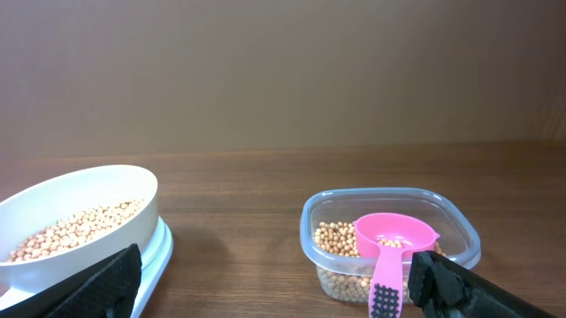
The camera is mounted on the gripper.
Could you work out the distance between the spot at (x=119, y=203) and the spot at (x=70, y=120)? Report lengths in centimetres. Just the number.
39.7
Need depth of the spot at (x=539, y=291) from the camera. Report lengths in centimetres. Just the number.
28.2
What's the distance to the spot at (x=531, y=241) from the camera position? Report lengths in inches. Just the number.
13.4
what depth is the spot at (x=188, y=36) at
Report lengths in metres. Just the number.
0.540
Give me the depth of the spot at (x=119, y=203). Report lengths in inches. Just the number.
14.5
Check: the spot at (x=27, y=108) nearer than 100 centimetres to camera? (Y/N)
Y
